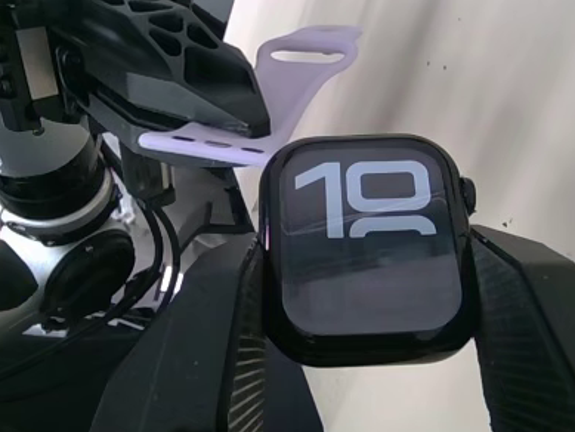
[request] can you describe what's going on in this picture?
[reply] a dark smartwatch with a rounded square face is held between two black gripper fingers, with large pale digits on its screen. a light purple strap sticks out near another black gripper-like part at the upper left. behind them is a pale surface, with robot hardware and cables off to the left.
[request] How far do you reckon the spot at pixel (107, 407) is from the watch located at (368, 240)?
[reply] 4.8 centimetres
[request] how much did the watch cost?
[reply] there's no way to tell the price of the watch from this photo.
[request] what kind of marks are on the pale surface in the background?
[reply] it has a few small dark specks scattered on it.
